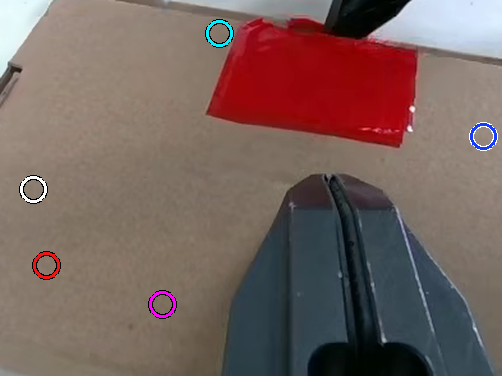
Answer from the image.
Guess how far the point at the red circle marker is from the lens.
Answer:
10.3 cm
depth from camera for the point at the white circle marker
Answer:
11.3 cm
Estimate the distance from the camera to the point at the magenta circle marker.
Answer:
9.7 cm
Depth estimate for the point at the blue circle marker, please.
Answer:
11.4 cm
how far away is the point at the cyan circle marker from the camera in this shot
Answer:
13.8 cm
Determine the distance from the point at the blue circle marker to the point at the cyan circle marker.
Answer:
7.4 cm
